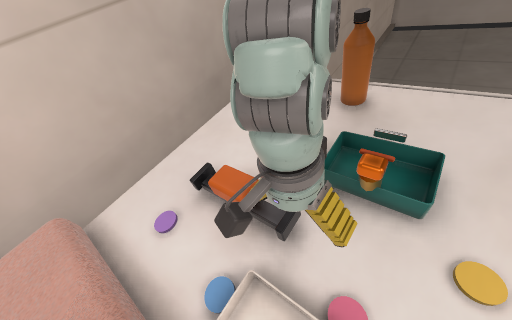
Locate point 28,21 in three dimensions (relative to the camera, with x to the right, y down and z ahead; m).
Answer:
(-0.472, -0.288, 0.438)

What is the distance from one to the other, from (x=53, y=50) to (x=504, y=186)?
0.931 meters

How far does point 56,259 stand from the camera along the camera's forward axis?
1.195ft

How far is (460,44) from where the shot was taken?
87.21 inches

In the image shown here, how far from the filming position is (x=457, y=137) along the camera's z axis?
1.441ft

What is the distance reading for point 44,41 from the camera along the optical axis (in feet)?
1.521

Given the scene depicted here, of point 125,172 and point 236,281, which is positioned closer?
point 236,281

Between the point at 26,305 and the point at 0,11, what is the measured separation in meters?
0.535

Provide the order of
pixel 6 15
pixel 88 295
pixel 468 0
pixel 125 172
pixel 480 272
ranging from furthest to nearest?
pixel 468 0 > pixel 125 172 > pixel 6 15 > pixel 88 295 > pixel 480 272

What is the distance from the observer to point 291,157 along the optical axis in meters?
0.172

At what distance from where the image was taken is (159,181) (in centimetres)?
56.1

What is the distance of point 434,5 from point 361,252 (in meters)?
3.572

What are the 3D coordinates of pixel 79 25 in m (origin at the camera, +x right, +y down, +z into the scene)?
(-0.418, -0.318, 0.499)

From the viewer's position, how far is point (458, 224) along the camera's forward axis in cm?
33.0

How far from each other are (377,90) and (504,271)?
482mm

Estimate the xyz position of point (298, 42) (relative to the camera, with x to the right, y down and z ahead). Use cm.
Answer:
(2.5, -7.0, 12.5)

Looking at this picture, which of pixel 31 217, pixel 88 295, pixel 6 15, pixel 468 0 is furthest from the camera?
pixel 468 0

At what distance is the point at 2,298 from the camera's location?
33.6 cm

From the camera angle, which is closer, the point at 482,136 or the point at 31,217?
the point at 482,136

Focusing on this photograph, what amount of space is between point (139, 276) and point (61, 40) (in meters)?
0.549

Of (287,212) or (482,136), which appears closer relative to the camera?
(287,212)

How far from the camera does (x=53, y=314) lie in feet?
0.983

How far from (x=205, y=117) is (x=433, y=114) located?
2.416ft
